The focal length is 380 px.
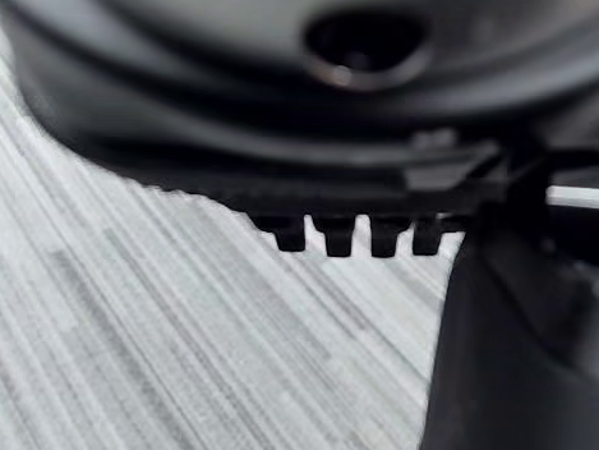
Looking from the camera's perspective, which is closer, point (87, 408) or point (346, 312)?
point (87, 408)

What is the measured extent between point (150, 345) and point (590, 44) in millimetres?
567

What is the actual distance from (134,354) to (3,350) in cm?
14.5

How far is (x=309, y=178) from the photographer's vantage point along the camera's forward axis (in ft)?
0.17

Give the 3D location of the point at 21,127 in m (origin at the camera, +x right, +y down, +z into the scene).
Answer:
(-0.458, -0.158, 0.738)

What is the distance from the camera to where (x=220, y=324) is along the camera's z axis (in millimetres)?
554

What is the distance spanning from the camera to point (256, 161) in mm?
51

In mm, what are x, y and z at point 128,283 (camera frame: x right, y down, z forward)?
(-238, 86, 580)

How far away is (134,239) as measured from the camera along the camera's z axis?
626mm

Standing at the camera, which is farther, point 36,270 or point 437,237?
point 36,270

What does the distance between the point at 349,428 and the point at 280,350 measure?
0.14 m

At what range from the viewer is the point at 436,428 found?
2.35 inches

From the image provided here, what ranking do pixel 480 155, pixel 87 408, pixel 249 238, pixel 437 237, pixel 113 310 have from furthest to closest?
pixel 249 238, pixel 113 310, pixel 87 408, pixel 437 237, pixel 480 155

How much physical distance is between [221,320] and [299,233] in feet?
1.59

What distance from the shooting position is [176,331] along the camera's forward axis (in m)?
0.54

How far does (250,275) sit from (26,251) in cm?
30.2

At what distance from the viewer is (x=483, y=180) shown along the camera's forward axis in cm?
4.9

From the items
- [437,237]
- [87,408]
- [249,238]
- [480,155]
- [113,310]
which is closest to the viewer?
[480,155]

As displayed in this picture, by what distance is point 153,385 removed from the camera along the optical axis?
49.6cm

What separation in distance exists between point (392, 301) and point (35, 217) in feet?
1.81

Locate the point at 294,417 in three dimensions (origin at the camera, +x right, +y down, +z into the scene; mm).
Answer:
(-7, 252, 484)

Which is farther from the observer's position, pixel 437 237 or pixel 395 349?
pixel 395 349

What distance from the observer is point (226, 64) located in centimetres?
4.5
